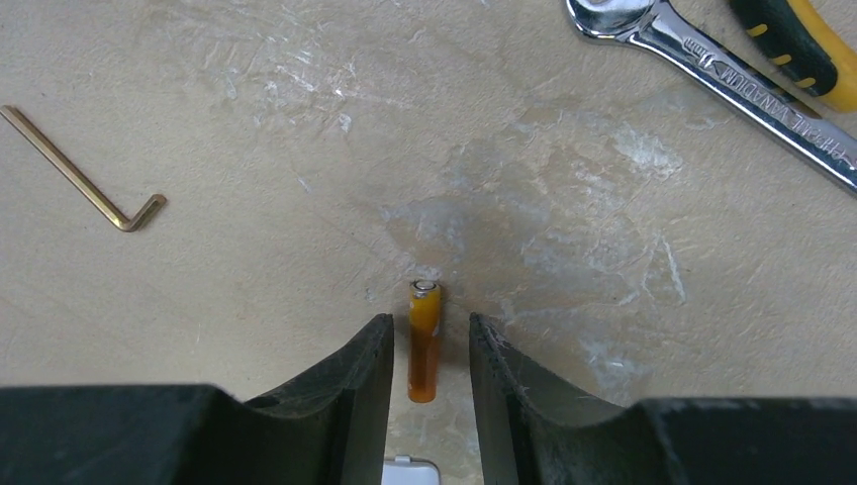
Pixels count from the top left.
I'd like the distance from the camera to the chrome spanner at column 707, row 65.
11.7 cm
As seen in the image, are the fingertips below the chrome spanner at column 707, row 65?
Yes
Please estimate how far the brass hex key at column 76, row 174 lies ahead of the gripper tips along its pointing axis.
4.5 cm
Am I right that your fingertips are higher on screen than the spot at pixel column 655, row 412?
Yes
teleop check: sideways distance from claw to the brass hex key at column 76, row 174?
Left 12.9 cm
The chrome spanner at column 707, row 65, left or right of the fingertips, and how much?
Right 7.5 cm
